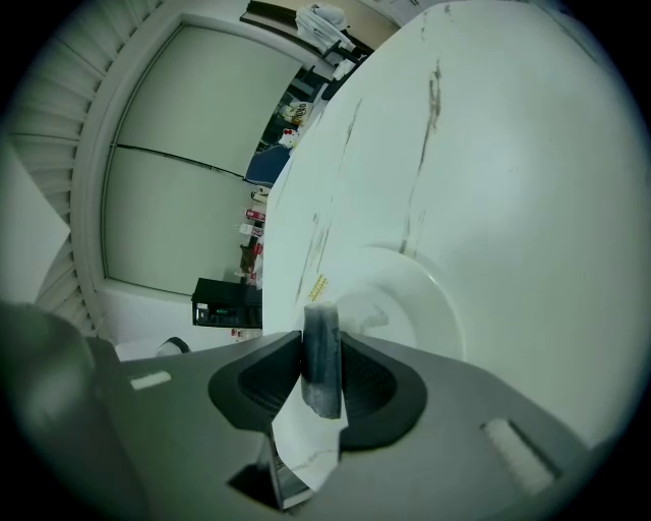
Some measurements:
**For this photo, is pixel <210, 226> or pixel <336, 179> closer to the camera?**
Pixel <336, 179>.

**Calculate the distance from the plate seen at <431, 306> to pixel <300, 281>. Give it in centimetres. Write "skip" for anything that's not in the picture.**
16.7 centimetres.

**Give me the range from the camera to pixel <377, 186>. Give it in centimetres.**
13.8 centimetres.

